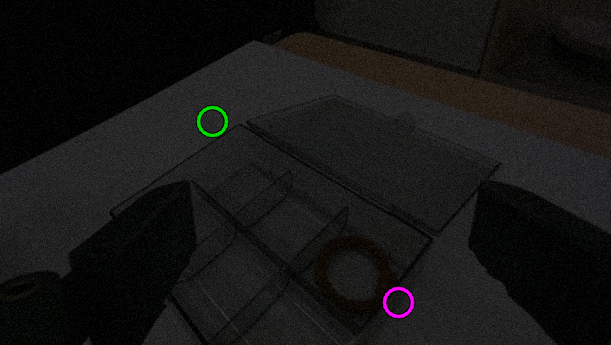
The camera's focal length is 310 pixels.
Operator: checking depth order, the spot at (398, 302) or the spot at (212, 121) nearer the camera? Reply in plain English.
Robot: The spot at (398, 302) is closer.
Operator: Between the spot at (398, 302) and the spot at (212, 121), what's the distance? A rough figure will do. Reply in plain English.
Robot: Roughly 27 cm.
